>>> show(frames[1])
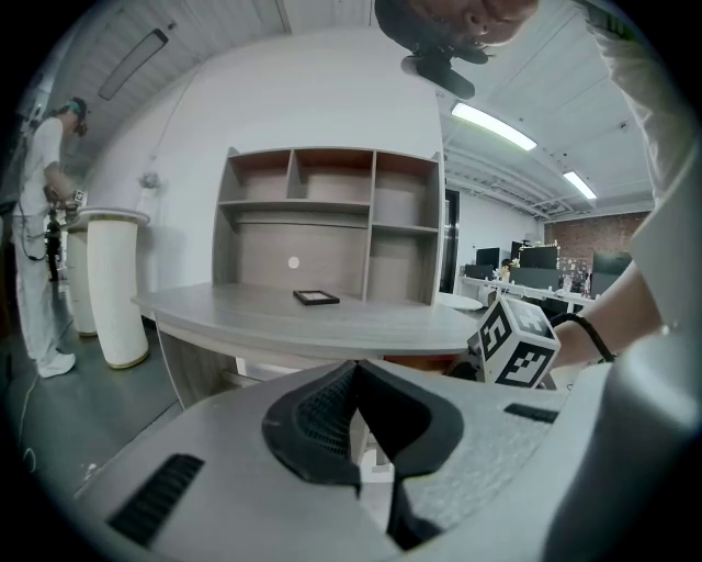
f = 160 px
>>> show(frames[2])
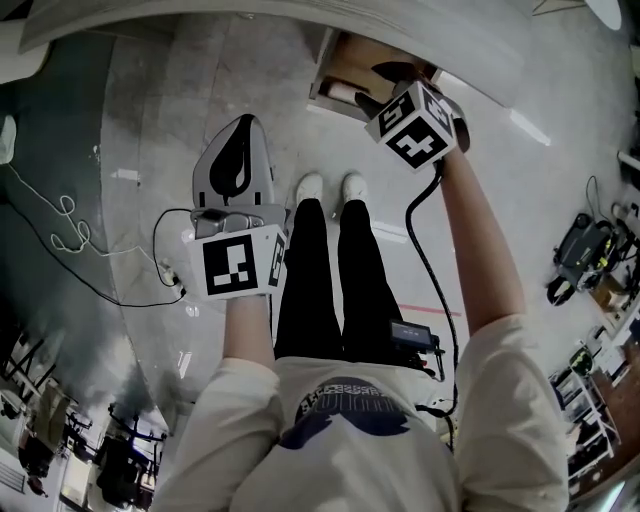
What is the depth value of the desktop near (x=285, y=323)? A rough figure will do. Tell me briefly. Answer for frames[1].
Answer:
Close to 326 millimeters.
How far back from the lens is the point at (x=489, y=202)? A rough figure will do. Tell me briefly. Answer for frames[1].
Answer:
Approximately 3147 millimeters.
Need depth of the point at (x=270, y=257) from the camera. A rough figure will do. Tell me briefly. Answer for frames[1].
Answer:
The camera is 681 millimeters from the point at (x=270, y=257).
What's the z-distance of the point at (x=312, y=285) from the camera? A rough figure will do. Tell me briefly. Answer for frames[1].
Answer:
698 millimeters, roughly.
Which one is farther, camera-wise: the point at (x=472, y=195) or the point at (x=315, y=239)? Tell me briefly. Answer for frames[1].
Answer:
Probably the point at (x=472, y=195).
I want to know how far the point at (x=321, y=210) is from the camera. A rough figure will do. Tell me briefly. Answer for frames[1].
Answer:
That's 622 millimeters.
